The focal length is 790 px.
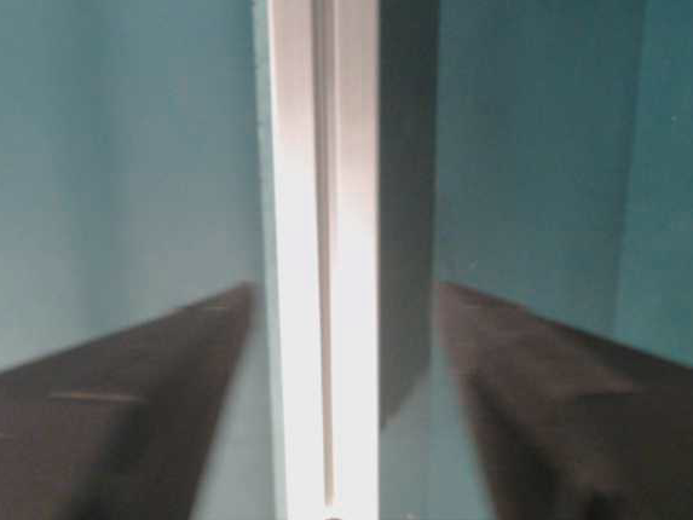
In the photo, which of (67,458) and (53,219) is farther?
(53,219)

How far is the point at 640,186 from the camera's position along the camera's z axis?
26.8cm

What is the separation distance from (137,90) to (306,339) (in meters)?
0.102

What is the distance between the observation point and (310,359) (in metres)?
0.238

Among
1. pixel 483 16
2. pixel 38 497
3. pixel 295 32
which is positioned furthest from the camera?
pixel 483 16

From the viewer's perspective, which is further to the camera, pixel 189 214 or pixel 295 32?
pixel 189 214

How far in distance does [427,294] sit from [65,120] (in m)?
0.138

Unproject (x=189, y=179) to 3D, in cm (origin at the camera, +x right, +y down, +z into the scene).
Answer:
(-5.4, -2.8, 27.0)

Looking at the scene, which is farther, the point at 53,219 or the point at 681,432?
the point at 53,219

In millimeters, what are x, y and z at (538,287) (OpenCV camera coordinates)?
(69, 10, 281)

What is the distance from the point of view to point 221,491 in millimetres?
313

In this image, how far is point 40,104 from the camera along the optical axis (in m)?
0.262

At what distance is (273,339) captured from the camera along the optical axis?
28.9 centimetres

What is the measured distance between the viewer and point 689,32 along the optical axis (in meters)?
0.250

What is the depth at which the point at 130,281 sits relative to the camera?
0.283 m

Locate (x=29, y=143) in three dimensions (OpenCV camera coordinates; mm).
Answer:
(-108, -40, 266)

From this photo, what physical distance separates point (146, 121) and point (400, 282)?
104 mm

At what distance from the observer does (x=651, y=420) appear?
83mm

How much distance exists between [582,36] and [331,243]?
0.348 ft

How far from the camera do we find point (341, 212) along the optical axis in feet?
0.732

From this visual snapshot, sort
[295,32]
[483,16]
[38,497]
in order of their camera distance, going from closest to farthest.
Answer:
1. [38,497]
2. [295,32]
3. [483,16]

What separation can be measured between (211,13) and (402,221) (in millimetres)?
94

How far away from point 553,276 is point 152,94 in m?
0.152
